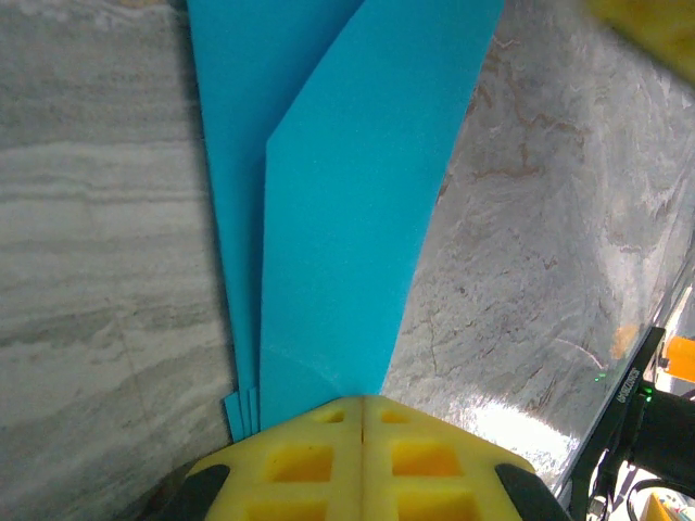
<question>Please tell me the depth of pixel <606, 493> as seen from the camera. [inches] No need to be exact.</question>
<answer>12</answer>
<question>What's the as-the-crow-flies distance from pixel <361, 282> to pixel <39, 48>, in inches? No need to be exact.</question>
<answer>2</answer>
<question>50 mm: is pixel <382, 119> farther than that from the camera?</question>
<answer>yes</answer>
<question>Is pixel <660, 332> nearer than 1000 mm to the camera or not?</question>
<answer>yes</answer>
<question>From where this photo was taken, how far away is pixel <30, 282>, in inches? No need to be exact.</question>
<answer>2</answer>
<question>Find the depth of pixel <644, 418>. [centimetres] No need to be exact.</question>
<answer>31</answer>
